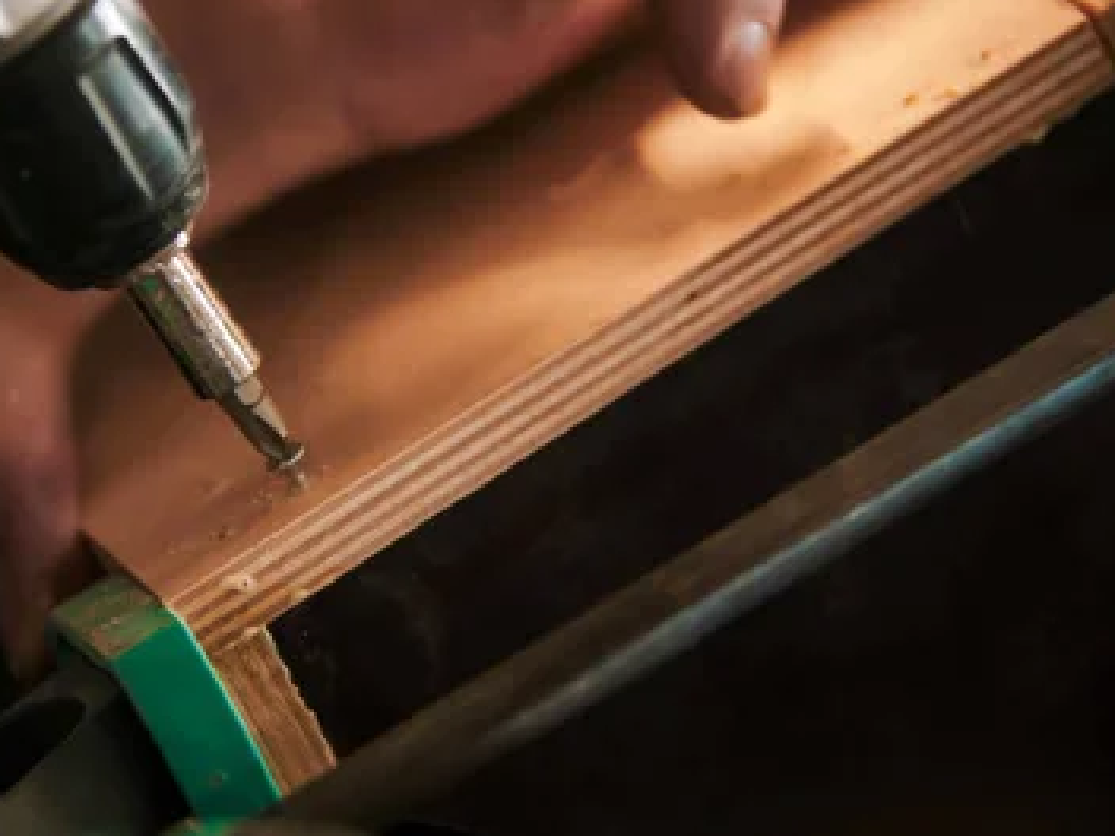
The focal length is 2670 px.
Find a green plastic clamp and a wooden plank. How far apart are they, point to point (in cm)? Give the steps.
Green plastic clamp: at (172, 698), depth ~ 35.7 cm
Wooden plank: at (555, 267), depth ~ 38.6 cm
Offset across the image ~ 7.9 cm
Depth offset = 38.6 - 35.7 = 2.9 cm
Total distance = sqrt(offset across the image**2 + depth offset**2) = sqrt(7.9**2 + 2.9**2) = 8.4 cm
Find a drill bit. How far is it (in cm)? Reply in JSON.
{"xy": [213, 353], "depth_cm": 36.9}
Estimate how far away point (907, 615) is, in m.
0.387
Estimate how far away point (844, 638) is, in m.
0.384
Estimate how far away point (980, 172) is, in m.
0.383
